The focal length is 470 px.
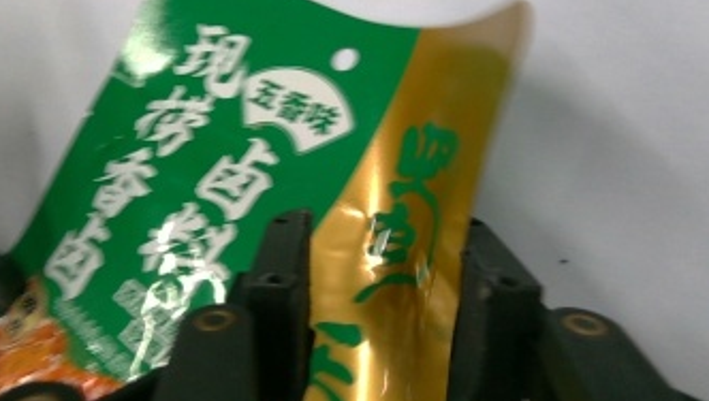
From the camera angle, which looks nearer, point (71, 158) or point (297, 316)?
point (297, 316)

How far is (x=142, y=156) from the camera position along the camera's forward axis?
0.149 meters

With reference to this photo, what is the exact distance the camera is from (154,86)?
0.517ft

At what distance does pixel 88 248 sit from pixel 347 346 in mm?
89

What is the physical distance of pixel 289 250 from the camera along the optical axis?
0.276ft

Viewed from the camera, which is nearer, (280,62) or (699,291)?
(699,291)

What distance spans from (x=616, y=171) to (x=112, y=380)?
0.147 meters

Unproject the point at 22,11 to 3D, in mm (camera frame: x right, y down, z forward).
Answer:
(-153, -87, 205)

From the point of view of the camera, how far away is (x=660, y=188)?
115mm

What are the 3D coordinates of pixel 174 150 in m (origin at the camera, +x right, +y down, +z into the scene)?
(-0.058, -0.016, 0.147)

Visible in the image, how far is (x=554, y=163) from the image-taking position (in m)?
0.123

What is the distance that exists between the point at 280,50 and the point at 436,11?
0.049 metres

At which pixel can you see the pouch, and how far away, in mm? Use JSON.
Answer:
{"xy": [227, 169], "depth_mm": 140}

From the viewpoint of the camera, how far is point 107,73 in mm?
178

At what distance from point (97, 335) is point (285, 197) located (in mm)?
70

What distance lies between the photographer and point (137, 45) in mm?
169

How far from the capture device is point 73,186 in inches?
6.00
